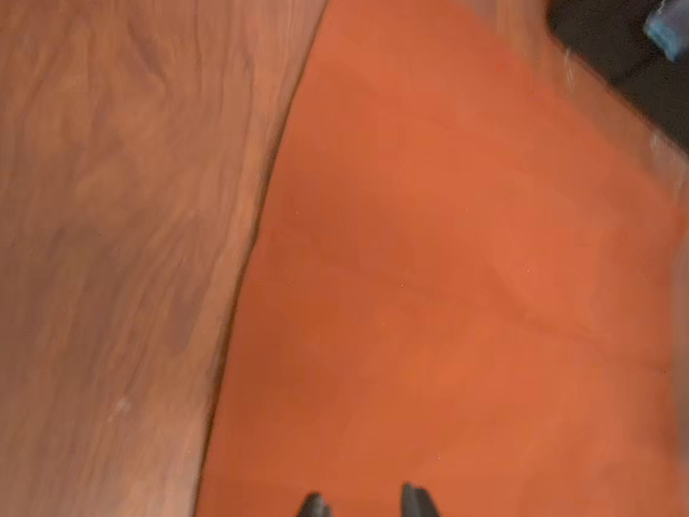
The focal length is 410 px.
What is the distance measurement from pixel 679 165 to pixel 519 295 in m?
0.314

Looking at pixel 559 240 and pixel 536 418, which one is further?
pixel 559 240

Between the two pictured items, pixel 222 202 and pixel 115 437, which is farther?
pixel 222 202

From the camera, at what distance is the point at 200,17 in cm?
25.1

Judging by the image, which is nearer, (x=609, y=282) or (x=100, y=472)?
(x=100, y=472)

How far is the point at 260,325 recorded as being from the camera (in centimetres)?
22.5

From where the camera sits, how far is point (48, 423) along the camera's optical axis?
0.182 m

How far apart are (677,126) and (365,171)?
393mm

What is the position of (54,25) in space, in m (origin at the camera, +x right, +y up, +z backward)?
(-0.145, 0.109, -0.219)

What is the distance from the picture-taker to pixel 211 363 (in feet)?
0.694

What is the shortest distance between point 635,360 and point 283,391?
319 mm

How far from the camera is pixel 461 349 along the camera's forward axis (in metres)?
0.273

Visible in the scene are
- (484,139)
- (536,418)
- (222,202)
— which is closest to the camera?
(222,202)

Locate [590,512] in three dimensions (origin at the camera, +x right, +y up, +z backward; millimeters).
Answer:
(185, -178, -287)

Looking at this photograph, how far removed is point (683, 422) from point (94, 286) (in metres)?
0.481

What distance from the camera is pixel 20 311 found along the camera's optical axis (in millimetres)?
187

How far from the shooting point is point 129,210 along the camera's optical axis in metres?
0.213

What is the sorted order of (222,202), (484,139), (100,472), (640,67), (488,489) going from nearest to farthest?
(100,472)
(222,202)
(488,489)
(484,139)
(640,67)

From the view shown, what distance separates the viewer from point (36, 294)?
19.1 centimetres

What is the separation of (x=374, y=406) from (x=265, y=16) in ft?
0.786

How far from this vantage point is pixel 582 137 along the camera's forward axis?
383 mm

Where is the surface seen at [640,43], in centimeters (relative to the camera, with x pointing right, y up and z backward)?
(27.6, 18.6, -36.7)

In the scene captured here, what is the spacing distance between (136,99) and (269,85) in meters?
0.075
